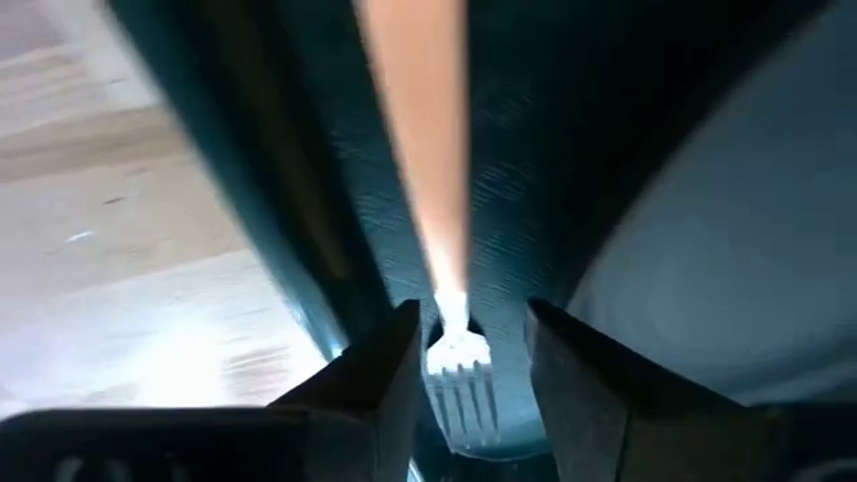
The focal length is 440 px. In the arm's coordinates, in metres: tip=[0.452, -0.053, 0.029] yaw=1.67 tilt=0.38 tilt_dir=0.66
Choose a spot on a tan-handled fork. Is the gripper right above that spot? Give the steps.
Tan-handled fork: at (426, 174)
Spot straight below the gripper: (452, 245)
Gap right in the image ≈ -0.008 m
Gap up in the image ≈ 0.025 m
Image right, in the arm's axes = (cos(yaw), sin(yaw)) = (cos(1.67), sin(1.67)) = (-0.099, 0.995)
Image up, in the arm's axes = (-sin(yaw), cos(yaw)) = (-0.995, -0.099)
Move = gap right * image right + gap up * image up = -0.008 * (-0.099, 0.995) + 0.025 * (-0.995, -0.099) = (-0.024, -0.010) m
Target = tip + move = (0.452, -0.053) + (-0.024, -0.010) = (0.428, -0.063) m
Length of the move = sqrt((-0.024)^2 + (-0.010)^2) = 0.026 m
Lined up (within 0.02 m)? 0.026 >= 0.02, so no
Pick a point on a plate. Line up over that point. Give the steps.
Plate: at (722, 241)
Spot straight below the gripper: (452, 245)
Gap right in the image ≈ 0.095 m
Gap up in the image ≈ -0.009 m
Image right, in the arm's axes = (cos(yaw), sin(yaw)) = (cos(1.67), sin(1.67)) = (-0.099, 0.995)
Image up, in the arm's axes = (-sin(yaw), cos(yaw)) = (-0.995, -0.099)
Move = gap right * image right + gap up * image up = 0.095 * (-0.099, 0.995) + (-0.009) * (-0.995, -0.099) = (0.000, 0.095) m
Target = tip + move = (0.452, -0.053) + (0.000, 0.095) = (0.452, 0.042) m
Length of the move = sqrt(0.000^2 + 0.095^2) = 0.095 m
Lined up already (within 0.02 m)? 0.095 >= 0.02, so no
